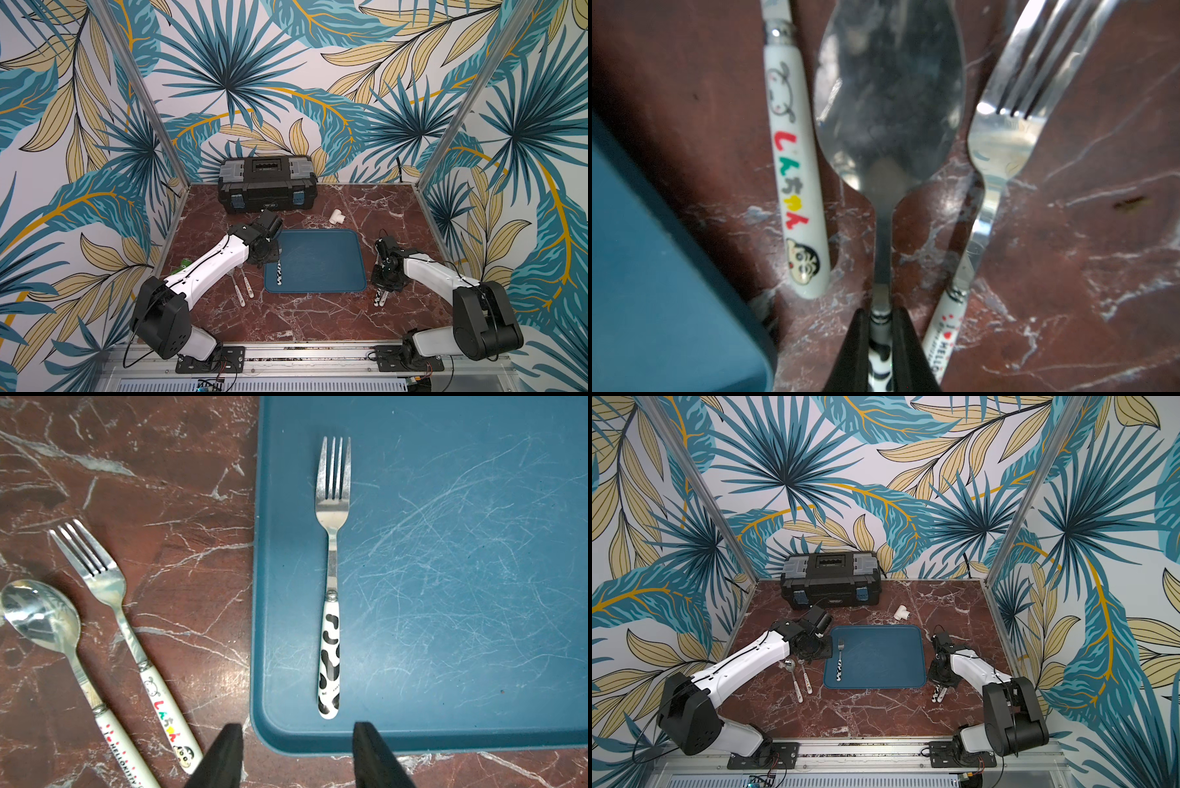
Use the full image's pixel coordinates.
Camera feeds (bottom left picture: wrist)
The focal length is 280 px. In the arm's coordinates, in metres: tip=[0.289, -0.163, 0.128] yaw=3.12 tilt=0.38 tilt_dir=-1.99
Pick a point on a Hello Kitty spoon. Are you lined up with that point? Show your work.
Hello Kitty spoon: pixel (39, 615)
Spot straight below the gripper: (274, 630)
Offset right in the image ≈ -0.143 m
Offset up in the image ≈ 0.019 m
Image right, in the arm's axes = (cos(yaw), sin(yaw)) = (cos(3.12), sin(3.12)) = (-1.000, 0.022)
Image up, in the arm's axes = (-sin(yaw), cos(yaw)) = (-0.022, -1.000)
Move = offset right × image right + offset up × image up = -0.143 × (-1.000, 0.022) + 0.019 × (-0.022, -1.000) = (0.143, -0.022) m
Goal = tip + move = (0.289, -0.163) + (0.143, -0.022) = (0.432, -0.185) m
Distance to move = √(0.143² + (-0.022)²) = 0.145 m
Lined up (within 0.02 m)? 0.145 ≥ 0.02, so no
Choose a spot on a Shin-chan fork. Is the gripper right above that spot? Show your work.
Shin-chan fork: pixel (101, 576)
Spot straight below the gripper: (274, 630)
Offset right in the image ≈ -0.115 m
Offset up in the image ≈ 0.039 m
Image right, in the arm's axes = (cos(yaw), sin(yaw)) = (cos(3.12), sin(3.12)) = (-1.000, 0.022)
Image up, in the arm's axes = (-sin(yaw), cos(yaw)) = (-0.022, -1.000)
Move = offset right × image right + offset up × image up = -0.115 × (-1.000, 0.022) + 0.039 × (-0.022, -1.000) = (0.114, -0.042) m
Goal = tip + move = (0.289, -0.163) + (0.114, -0.042) = (0.403, -0.205) m
Distance to move = √(0.114² + (-0.042)²) = 0.121 m
Lined up (within 0.02 m)? 0.121 ≥ 0.02, so no
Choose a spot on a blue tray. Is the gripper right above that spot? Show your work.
Blue tray: pixel (503, 542)
Spot straight below the gripper: (274, 630)
Offset right in the image ≈ 0.172 m
Offset up in the image ≈ 0.059 m
Image right, in the arm's axes = (cos(yaw), sin(yaw)) = (cos(3.12), sin(3.12)) = (-1.000, 0.022)
Image up, in the arm's axes = (-sin(yaw), cos(yaw)) = (-0.022, -1.000)
Move = offset right × image right + offset up × image up = 0.172 × (-1.000, 0.022) + 0.059 × (-0.022, -1.000) = (-0.173, -0.055) m
Goal = tip + move = (0.289, -0.163) + (-0.173, -0.055) = (0.116, -0.218) m
Distance to move = √((-0.173)² + (-0.055)²) = 0.182 m
Lined up (within 0.02 m)? 0.182 ≥ 0.02, so no
